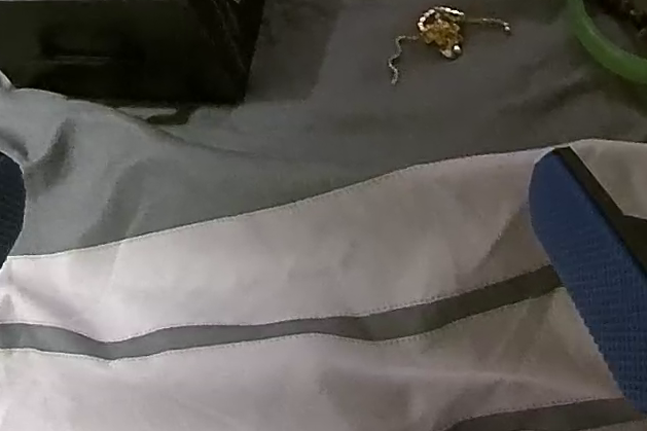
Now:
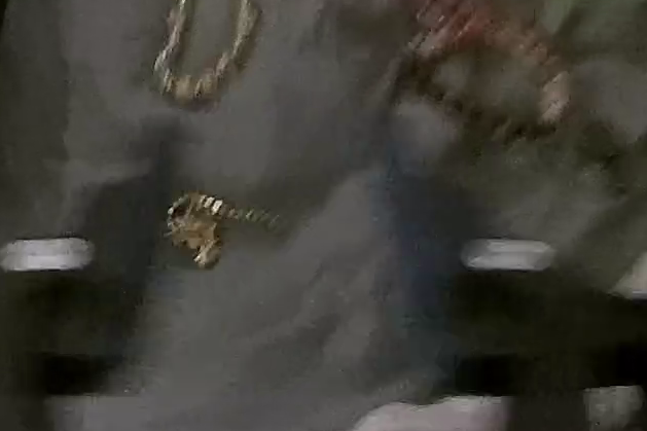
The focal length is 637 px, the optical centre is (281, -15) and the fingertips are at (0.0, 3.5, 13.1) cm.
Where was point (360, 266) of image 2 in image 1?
[579, 57]
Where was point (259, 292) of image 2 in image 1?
[496, 74]
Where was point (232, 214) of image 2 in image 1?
[472, 21]
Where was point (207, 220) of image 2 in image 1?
[451, 25]
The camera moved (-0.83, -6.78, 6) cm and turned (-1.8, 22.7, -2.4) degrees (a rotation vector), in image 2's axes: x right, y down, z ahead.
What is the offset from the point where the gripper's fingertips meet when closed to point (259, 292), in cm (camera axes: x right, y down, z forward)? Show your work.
In image 1: (496, 74)
Lens distortion: too large to triangulate
Estimated depth: about 18.3 cm
Right of the camera: about -0.7 cm
Down from the camera: about 9.6 cm
Offset = (right, down, depth) - fingertips = (-0.7, 9.6, 18.3) - (0.0, 3.5, 13.1) = (-0.7, 6.1, 5.2) cm
Would the fingertips close on that exact spot? no
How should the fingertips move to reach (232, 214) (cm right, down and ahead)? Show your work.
In image 1: (472, 21)
Lens distortion: small
Without the rotation = (472, 21) rotated by (1.8, -22.7, 2.4) degrees = (213, 2)
Disparity in y = 2 - 214 = -212 px
Pixels from centre = 2 - (-15) = 17 px
Depth = (focal length * move down - pixels from centre * move ahead) / disparity = (637 * (-6.78) - 17 * 6) / (-212) = (-4318.86 - 102) / (-212) = -4420.86 / (-212) = 20.9 cm
Right of the camera: about -1.7 cm
Down from the camera: about 7.8 cm
Offset = (right, down, depth) - fingertips = (-1.7, 7.8, 20.9) - (0.0, 3.5, 13.1) = (-1.7, 4.3, 7.8) cm
Would the fingertips close on that exact spot? no
